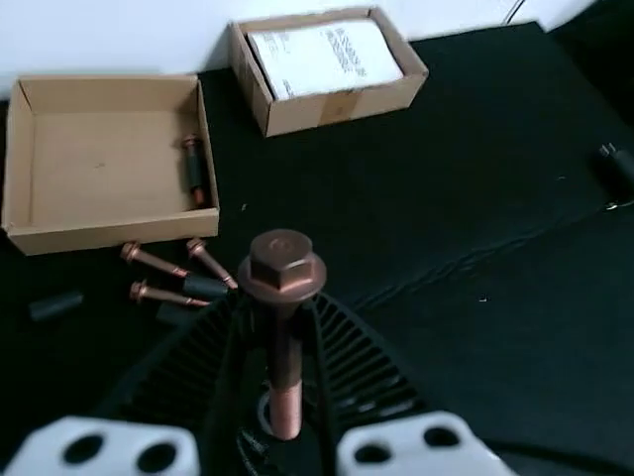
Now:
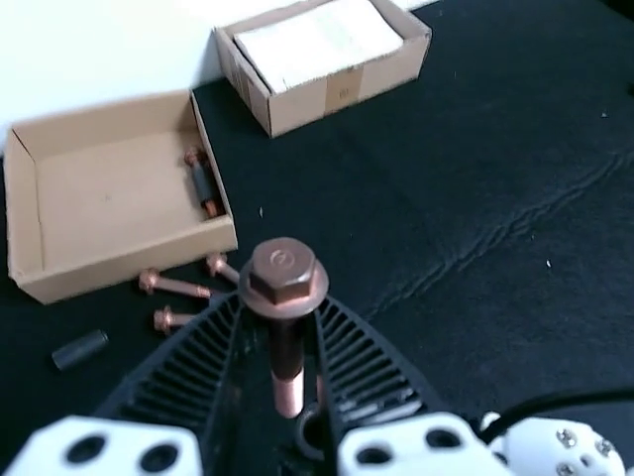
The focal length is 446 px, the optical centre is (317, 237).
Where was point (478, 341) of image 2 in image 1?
[412, 357]
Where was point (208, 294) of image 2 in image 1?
[184, 274]
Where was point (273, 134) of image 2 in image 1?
[268, 134]
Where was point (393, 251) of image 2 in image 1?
[356, 265]
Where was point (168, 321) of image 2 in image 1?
[143, 293]
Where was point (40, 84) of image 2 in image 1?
[54, 43]
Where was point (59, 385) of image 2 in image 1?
[31, 334]
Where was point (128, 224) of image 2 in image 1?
[118, 195]
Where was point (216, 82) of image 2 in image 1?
[222, 72]
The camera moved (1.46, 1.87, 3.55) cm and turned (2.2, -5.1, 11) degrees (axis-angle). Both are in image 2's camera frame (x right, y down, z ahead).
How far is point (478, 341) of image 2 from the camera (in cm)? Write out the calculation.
Match in image 1: (412, 357)
Lens distortion: small
Without the rotation = (412, 357) rotated by (-2.2, 5.1, -11) degrees = (479, 354)
Disparity in y = 354 − 341 = 13 px
Pixels from centre = 354 − 237 = 117 px
Depth = (focal length × move down − pixels from centre × move ahead) ÷ disparity = (446 × 1.87 − 117 × 3.55) ÷ 13 = (834.02 − 415.35) ÷ 13 = 418.67 ÷ 13 = 32.2 cm
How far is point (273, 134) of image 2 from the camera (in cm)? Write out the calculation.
Match in image 1: (268, 134)
Lens distortion: small
Without the rotation = (268, 134) rotated by (-2.2, 5.1, -11) degrees = (291, 160)
Disparity in y = 160 − 134 = 26 px
Pixels from centre = 160 − 237 = -77 px
Depth = (focal length × move down − pixels from centre × move ahead) ÷ disparity = (446 × 1.87 − (-77) × 3.55) ÷ 26 = (834.02 − (-273.35)) ÷ 26 = 1107.37 ÷ 26 = 42.6 cm
